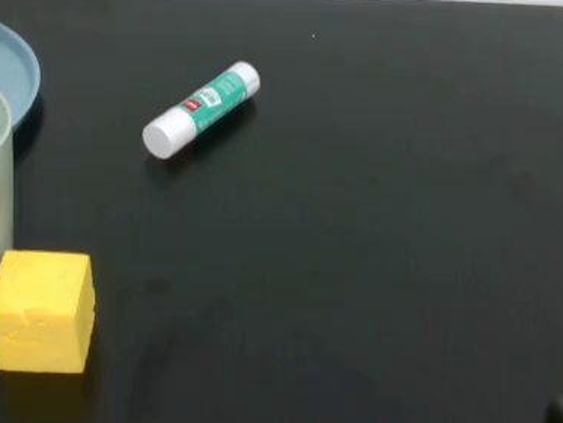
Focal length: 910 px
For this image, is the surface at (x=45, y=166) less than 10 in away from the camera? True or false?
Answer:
false
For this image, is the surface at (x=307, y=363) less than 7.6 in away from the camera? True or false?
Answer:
false
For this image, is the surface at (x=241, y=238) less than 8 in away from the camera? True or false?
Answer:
false
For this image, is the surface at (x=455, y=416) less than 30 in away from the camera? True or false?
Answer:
true
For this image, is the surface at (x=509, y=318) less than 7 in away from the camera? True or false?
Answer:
false
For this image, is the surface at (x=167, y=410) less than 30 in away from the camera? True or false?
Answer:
true
